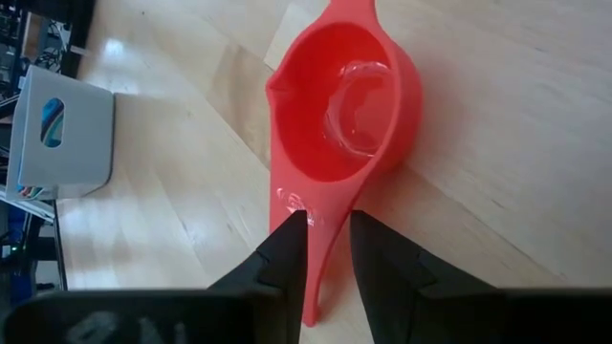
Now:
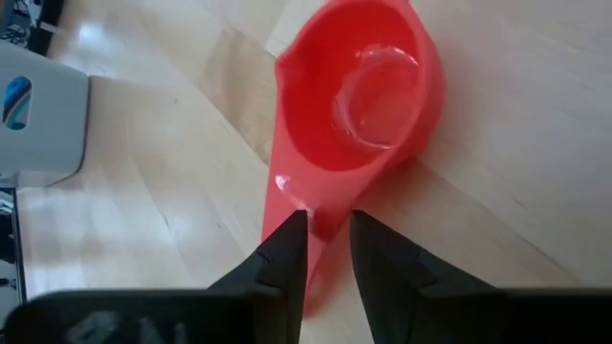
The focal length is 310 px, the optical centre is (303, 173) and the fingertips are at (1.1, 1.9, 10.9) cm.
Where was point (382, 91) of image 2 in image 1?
[368, 102]
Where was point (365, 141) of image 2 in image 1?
[355, 150]
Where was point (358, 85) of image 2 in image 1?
[345, 98]
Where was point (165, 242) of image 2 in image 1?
[185, 245]
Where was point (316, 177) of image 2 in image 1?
[311, 187]
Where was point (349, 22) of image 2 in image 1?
[327, 41]
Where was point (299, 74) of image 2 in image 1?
[289, 93]
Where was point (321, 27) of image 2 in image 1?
[304, 49]
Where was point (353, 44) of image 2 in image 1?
[336, 62]
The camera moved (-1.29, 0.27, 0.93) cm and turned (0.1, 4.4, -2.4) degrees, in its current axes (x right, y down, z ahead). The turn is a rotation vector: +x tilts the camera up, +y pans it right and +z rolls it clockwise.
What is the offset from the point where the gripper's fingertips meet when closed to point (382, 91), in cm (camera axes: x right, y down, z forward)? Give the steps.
Same point in image 1: (368, 102)
Lens distortion: small
With the camera's turn undone = (368, 102) rotated by (-0.1, -4.4, 2.4) degrees = (346, 106)
Parallax in x = 346 - 382 = -36 px
Pixels from centre = 346 - 303 = 43 px
Depth = (focal length · move right - pixels from centre · move ahead) / parallax = (310 · (-1.29) - 43 · 0.93) / (-36) = (-399.9 - 39.99) / (-36) = -439.89 / (-36) = 12.2 cm
Right of the camera = (x - centre x) · depth / focal length = (382 - 303) · 12.2 / 310 = 3.1 cm
Down from the camera = (y - centre y) · depth / focal length = (91 - 173) · 12.2 / 310 = -3.2 cm
From the fingertips = (right, down, depth) - fingertips = (3.1, -3.2, 12.2) - (1.1, 1.9, 10.9) = (2.0, -5.1, 1.3) cm
Would closing now pinch that exact spot? no
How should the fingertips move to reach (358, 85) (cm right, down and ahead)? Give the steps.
Same point in image 1: (345, 98)
Lens distortion: small
With the camera's turn undone = (345, 98) rotated by (-0.1, -4.4, 2.4) degrees = (324, 100)
Parallax in x = 324 - 358 = -34 px
Pixels from centre = 324 - 303 = 21 px
Depth = (focal length · move right - pixels from centre · move ahead) / parallax = (310 · (-1.29) - 21 · 0.93) / (-34) = (-399.9 - 19.53) / (-34) = -419.43 / (-34) = 12.3 cm
Right of the camera = (x - centre x) · depth / focal length = (358 - 303) · 12.3 / 310 = 2.2 cm
Down from the camera = (y - centre y) · depth / focal length = (85 - 173) · 12.3 / 310 = -3.5 cm
From the fingertips = (right, down, depth) - fingertips = (2.2, -3.5, 12.3) - (1.1, 1.9, 10.9) = (1.1, -5.4, 1.4) cm
Would closing now pinch that exact spot? no
